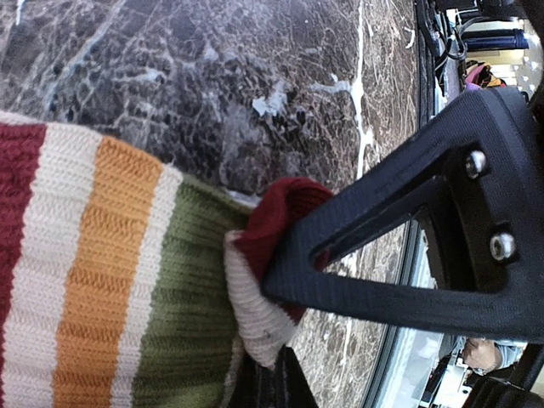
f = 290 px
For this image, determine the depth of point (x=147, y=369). approximately 6.0 cm
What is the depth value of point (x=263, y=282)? approximately 7.8 cm
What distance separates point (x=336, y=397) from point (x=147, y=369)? approximately 15.4 cm
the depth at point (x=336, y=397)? approximately 16.1 cm
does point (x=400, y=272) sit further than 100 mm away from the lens yes
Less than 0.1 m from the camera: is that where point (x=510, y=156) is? yes
